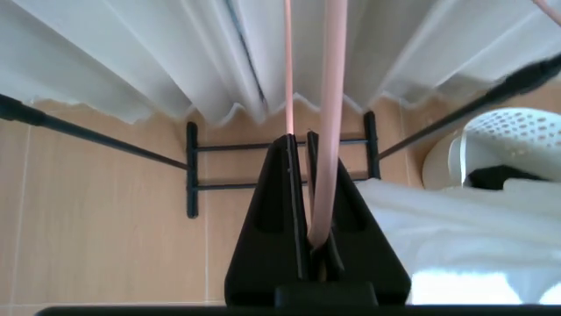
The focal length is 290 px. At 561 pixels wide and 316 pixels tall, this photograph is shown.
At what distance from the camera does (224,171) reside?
1232 mm

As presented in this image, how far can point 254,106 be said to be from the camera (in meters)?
1.08

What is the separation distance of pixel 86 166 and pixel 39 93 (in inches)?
13.63

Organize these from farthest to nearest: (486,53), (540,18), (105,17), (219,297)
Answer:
(219,297), (486,53), (540,18), (105,17)

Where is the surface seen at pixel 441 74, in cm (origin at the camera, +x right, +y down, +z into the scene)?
(55.9, -28.8, 96.5)

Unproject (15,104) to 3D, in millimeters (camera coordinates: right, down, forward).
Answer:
(-396, -81, 428)

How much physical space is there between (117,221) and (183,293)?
1.367 ft

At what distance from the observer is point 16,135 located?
1327 mm

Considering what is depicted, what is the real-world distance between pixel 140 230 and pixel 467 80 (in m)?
1.45

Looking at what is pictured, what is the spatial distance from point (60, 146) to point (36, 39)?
0.74m

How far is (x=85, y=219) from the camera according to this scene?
4.031ft

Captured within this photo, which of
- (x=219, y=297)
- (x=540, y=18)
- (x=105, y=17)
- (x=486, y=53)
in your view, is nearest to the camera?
(x=105, y=17)

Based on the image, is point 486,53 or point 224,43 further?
point 486,53

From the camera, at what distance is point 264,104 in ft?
3.65

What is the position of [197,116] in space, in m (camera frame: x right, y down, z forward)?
(-0.356, -0.189, 1.277)

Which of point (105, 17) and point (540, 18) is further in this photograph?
point (540, 18)

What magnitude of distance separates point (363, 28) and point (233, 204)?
2.667ft

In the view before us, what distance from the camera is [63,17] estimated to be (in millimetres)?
578

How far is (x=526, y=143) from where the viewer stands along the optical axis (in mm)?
1012

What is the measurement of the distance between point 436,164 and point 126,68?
1.05m

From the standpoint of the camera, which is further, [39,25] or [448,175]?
[448,175]

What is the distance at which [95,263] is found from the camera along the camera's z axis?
119.1cm

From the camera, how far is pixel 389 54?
0.81 m
